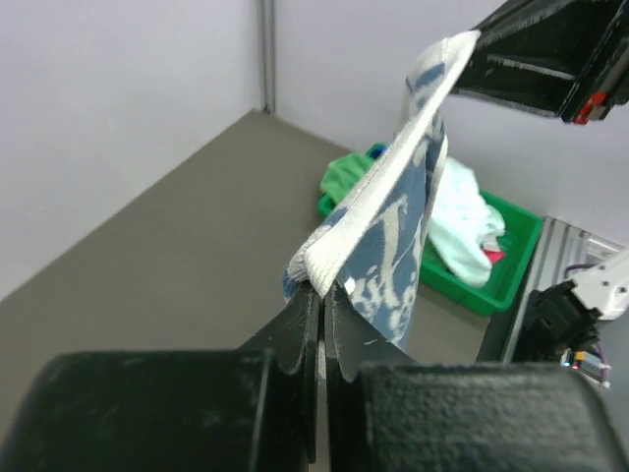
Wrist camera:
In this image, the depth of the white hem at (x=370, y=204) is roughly 14.2 centimeters.
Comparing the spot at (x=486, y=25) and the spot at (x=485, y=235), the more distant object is the spot at (x=485, y=235).
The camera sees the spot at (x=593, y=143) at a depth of 68.9 centimeters.
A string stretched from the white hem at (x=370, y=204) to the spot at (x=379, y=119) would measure 80.3 centimeters.
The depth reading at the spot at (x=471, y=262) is 65.4 centimeters.
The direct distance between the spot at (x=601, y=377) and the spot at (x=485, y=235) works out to 29.0 centimeters.
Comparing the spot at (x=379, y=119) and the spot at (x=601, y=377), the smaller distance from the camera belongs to the spot at (x=601, y=377).
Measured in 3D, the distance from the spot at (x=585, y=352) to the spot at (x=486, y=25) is 63.3 centimeters.
